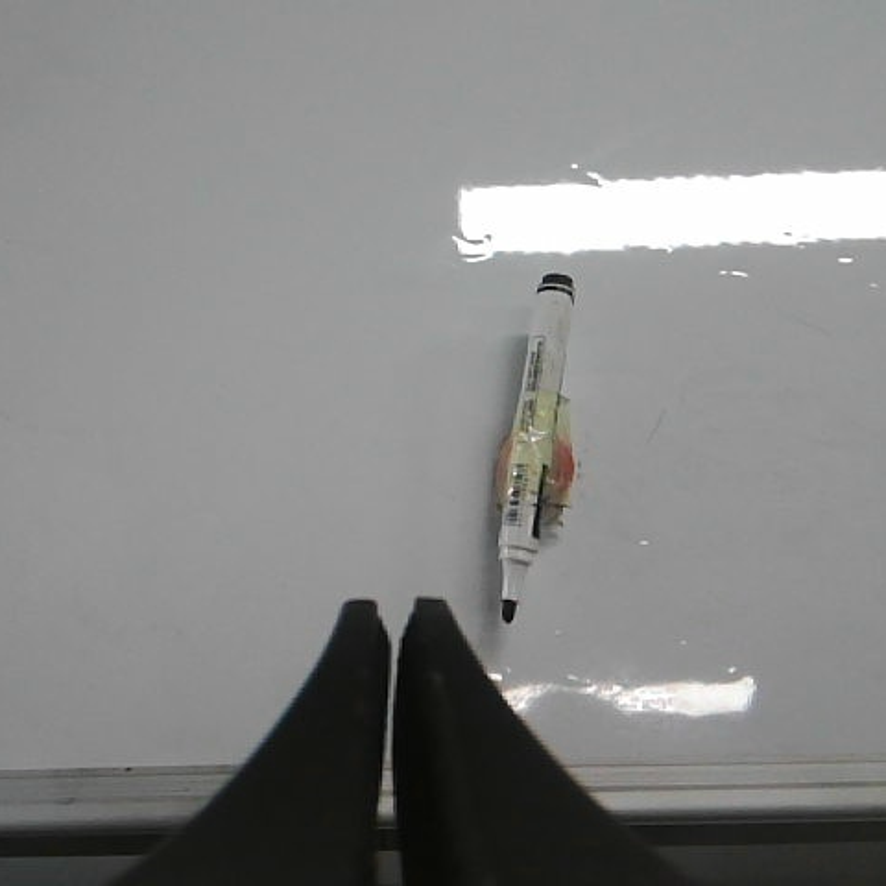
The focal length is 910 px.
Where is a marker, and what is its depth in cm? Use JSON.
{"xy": [534, 425], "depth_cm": 34.1}
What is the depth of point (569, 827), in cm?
6.9
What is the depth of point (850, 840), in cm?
32.4
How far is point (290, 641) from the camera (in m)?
0.335
